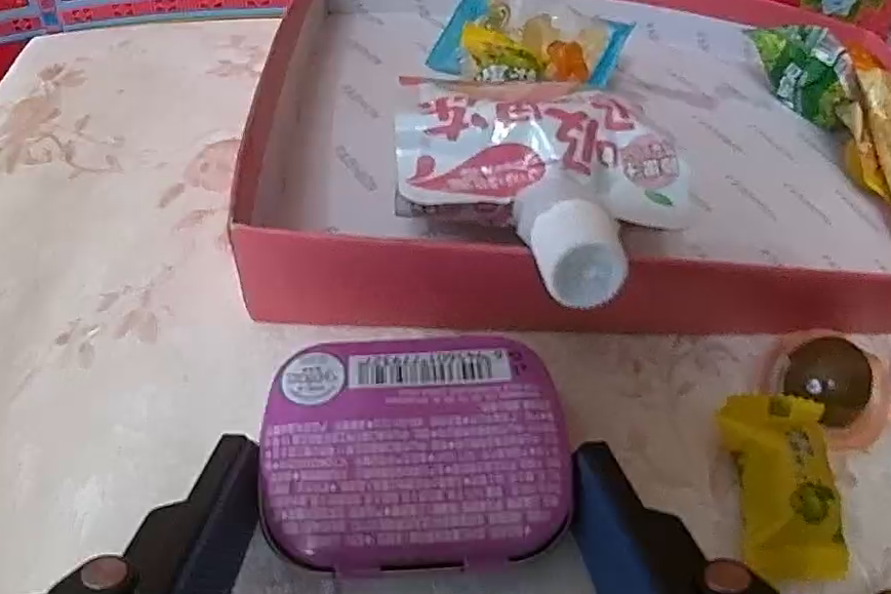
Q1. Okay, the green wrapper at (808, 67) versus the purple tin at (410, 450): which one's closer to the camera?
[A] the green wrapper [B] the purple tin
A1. B

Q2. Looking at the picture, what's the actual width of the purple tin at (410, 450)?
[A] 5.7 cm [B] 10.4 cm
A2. A

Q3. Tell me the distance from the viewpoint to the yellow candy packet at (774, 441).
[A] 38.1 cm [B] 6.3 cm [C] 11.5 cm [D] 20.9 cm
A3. C

